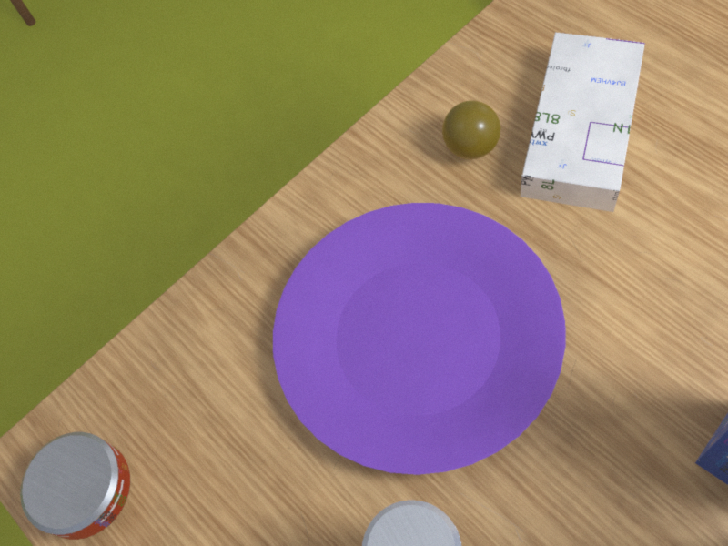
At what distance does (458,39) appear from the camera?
86.4cm

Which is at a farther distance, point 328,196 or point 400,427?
point 328,196

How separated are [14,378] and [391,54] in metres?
1.22

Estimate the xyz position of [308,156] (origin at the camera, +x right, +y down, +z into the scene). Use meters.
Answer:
(-0.138, -0.289, 1.960)

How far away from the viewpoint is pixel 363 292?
73.6cm

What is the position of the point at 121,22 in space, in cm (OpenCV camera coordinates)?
(-69.0, -71.4, 225.6)

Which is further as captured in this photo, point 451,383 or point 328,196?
point 328,196

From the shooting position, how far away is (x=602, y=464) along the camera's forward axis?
64.3cm

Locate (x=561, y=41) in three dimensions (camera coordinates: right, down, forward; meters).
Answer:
(0.199, -0.233, 0.796)

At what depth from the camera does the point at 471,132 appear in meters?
0.75

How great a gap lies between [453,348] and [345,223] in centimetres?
15.8

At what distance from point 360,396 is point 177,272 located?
1.25 metres

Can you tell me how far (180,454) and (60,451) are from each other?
0.326 ft

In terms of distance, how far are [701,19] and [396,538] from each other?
635 mm

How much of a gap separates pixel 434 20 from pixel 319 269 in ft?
5.05

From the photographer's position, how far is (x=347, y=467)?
0.67 meters

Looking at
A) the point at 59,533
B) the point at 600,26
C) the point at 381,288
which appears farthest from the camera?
the point at 600,26

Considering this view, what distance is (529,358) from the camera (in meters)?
0.68

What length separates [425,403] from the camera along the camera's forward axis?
681 mm

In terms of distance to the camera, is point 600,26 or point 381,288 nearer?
point 381,288

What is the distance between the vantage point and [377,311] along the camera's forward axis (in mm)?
726

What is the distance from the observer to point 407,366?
698 millimetres

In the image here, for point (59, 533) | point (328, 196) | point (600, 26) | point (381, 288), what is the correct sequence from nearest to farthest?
point (59, 533) < point (381, 288) < point (328, 196) < point (600, 26)
